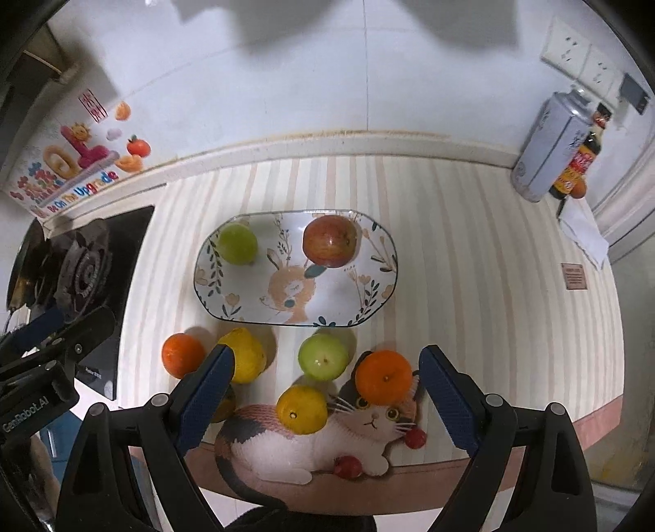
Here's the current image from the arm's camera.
the depth at the surface at (502, 183)? Answer in inches. Just the number.
14.2

If I'm looking through this camera, how far away is the surface at (292, 148)? Answer in inches. Just the number.
15.6

What's the depth to the surface at (351, 485)? Answer in inches. Just the number.
9.3

what depth is the surface at (328, 255) at
Answer in inches. Just the number.
11.4

